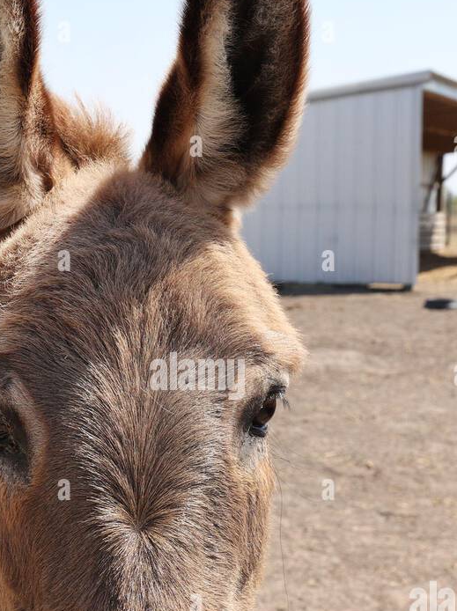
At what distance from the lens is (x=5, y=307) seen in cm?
204

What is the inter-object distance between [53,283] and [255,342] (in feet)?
1.55

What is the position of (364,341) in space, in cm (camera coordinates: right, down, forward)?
(232, 62, 1544)

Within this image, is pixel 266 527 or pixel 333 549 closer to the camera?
pixel 266 527

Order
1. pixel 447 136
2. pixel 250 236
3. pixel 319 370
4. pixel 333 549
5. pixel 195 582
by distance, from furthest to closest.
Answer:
pixel 447 136, pixel 250 236, pixel 319 370, pixel 333 549, pixel 195 582

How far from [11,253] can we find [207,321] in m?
0.56

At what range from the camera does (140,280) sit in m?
2.01

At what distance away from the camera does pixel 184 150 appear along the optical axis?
2523mm

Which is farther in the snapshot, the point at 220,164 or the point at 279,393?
the point at 220,164

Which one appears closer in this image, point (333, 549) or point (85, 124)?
point (85, 124)

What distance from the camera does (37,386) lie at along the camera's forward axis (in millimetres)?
1857

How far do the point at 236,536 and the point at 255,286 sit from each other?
0.68m

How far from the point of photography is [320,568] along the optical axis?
6446 millimetres

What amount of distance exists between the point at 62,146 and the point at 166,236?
57 cm

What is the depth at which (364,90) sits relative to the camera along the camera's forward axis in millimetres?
24218

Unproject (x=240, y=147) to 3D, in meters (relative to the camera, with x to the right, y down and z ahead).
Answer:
(0.03, -0.44, 2.61)

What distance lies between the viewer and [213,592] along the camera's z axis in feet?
5.67

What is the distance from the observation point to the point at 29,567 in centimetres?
187

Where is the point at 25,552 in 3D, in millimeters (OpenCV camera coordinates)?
(-440, 535, 1883)

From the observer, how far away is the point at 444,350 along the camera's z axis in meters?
14.5

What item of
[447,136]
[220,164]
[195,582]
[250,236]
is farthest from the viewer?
[447,136]

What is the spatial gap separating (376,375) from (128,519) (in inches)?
443

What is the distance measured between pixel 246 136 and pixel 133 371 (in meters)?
1.03
